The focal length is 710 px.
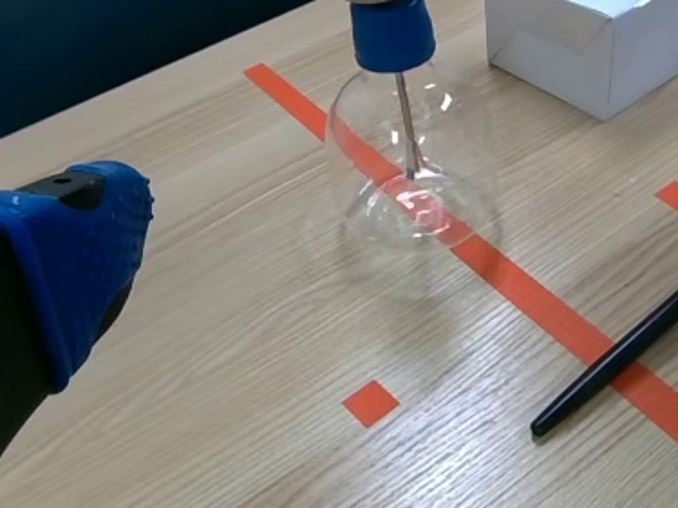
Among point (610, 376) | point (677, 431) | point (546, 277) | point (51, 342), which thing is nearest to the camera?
point (51, 342)

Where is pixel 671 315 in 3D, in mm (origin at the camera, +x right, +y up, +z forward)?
(156, -29, 329)

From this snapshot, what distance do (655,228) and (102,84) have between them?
468 millimetres

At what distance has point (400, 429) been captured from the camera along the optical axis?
328 mm

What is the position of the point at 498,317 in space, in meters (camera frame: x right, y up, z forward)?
(0.081, -0.032, 0.361)

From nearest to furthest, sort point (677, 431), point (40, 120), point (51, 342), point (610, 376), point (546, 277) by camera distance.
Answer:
point (51, 342) < point (677, 431) < point (610, 376) < point (546, 277) < point (40, 120)

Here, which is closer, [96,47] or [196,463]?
[196,463]

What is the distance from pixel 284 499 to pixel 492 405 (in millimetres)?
101

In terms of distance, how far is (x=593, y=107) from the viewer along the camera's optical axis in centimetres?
45.3

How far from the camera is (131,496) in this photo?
328 mm

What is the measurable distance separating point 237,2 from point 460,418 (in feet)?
1.529

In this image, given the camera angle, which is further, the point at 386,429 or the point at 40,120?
the point at 40,120

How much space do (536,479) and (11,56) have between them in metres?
0.517

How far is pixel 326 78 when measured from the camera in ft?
1.793

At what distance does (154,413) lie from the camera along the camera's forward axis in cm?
35.7

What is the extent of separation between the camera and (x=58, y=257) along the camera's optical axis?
0.092 metres

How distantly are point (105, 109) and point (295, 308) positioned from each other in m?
0.283

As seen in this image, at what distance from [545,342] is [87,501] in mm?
223

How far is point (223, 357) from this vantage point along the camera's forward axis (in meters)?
0.374

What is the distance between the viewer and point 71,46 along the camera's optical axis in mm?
598

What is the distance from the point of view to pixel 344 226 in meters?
0.427

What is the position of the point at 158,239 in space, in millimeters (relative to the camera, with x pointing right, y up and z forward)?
(-112, 9, 448)

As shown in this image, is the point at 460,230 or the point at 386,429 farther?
the point at 460,230
